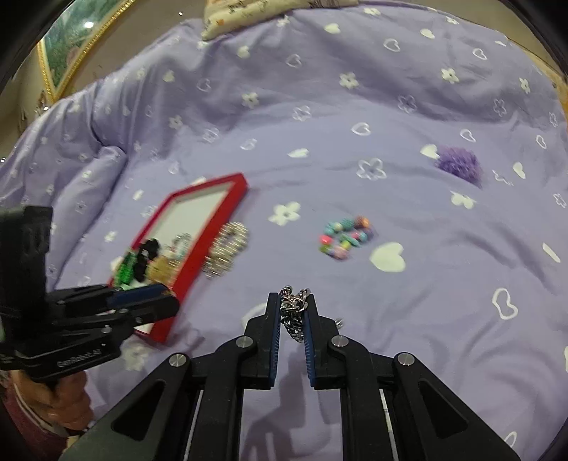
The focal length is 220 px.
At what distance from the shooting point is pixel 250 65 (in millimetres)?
411

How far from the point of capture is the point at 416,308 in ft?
0.526

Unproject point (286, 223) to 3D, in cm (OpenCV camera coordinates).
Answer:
(-0.3, -2.4, 27.6)

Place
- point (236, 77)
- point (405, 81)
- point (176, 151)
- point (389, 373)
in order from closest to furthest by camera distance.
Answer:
point (389, 373), point (405, 81), point (236, 77), point (176, 151)

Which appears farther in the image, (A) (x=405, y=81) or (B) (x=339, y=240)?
(A) (x=405, y=81)

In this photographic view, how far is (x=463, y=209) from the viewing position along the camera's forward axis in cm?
19.7

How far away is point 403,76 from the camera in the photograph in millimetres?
313

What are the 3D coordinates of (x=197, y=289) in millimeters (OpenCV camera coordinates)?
(-109, 56, 242)

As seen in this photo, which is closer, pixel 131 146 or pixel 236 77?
pixel 236 77

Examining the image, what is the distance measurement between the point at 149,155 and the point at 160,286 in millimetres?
623

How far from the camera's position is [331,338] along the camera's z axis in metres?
0.081

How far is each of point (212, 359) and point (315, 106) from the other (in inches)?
20.11

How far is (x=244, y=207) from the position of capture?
32.8 cm

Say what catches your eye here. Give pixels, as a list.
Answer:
- bunched silver curb chain [293,317]

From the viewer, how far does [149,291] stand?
0.159 metres

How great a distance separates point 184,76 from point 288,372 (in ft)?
2.226

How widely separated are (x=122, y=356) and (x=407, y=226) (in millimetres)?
358

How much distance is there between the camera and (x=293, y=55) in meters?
0.383
